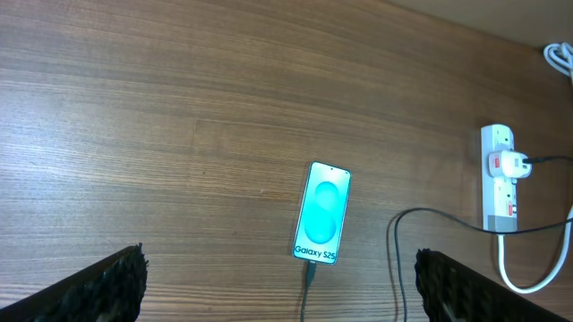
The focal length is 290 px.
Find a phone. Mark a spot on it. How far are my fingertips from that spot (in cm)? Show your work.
Where the fingertips would meet: pixel (284, 264), depth ≈ 9.5 cm
Phone: pixel (327, 190), depth ≈ 44.7 cm
Ahead = object depth − fingertip depth = 44.7 − 9.5 = 35.2 cm
Right of the fingertips ≈ 6.2 cm
Down from the fingertips ≈ 1.1 cm
Distance = √(ahead² + right² + down²) = √(35.2² + 6.2² + 1.1²) = 35.8 cm
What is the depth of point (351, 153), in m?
0.478
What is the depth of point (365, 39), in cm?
52.0
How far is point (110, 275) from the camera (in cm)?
7.6
